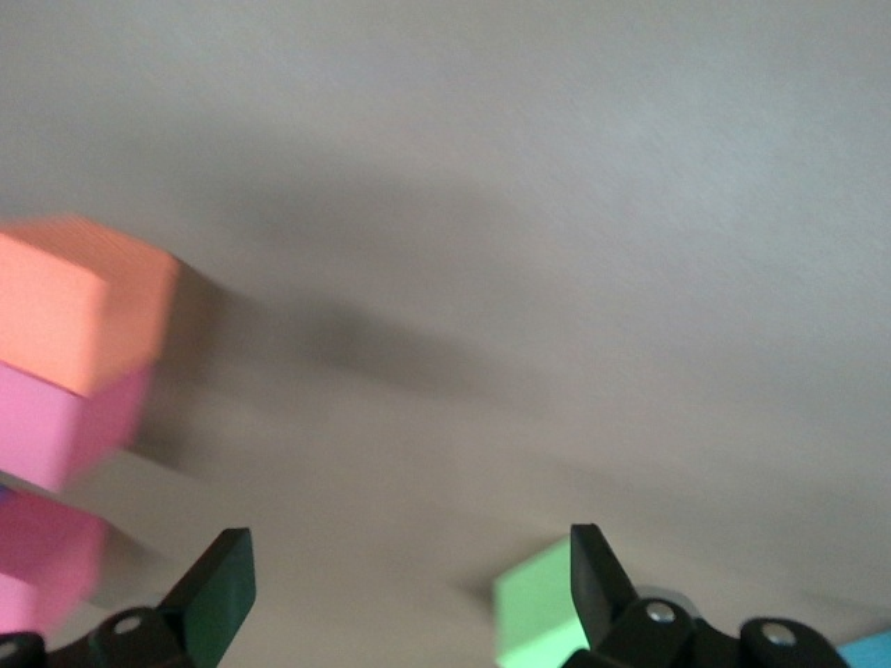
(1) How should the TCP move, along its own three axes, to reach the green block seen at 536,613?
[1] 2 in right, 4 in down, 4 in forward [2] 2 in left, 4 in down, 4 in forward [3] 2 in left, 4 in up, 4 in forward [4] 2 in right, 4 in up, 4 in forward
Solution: [1]
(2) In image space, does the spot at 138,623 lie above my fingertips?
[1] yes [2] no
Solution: [2]
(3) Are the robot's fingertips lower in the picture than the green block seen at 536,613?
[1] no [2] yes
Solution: [1]
